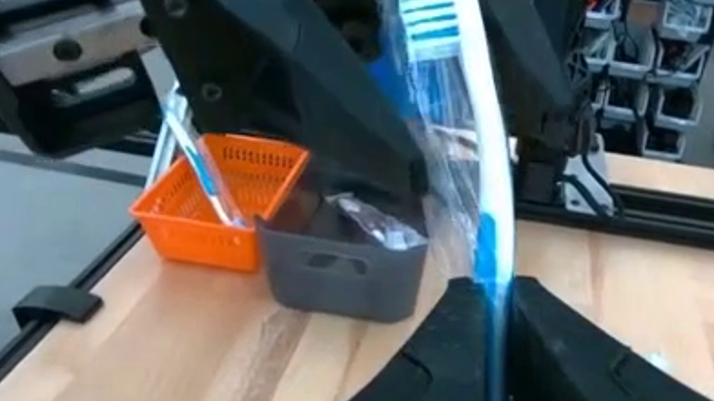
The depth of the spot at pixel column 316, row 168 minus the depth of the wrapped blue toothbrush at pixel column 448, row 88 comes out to 503 mm.
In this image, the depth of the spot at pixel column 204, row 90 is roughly 155 mm.
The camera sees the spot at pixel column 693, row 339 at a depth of 464 mm.
